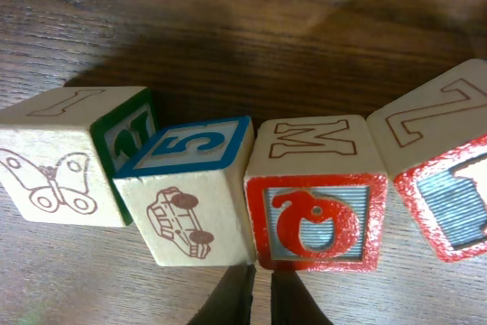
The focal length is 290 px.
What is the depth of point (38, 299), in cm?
16.1
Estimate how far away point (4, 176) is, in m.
0.07
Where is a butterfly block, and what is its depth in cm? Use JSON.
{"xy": [57, 141], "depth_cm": 6.7}
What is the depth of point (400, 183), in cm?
5.8
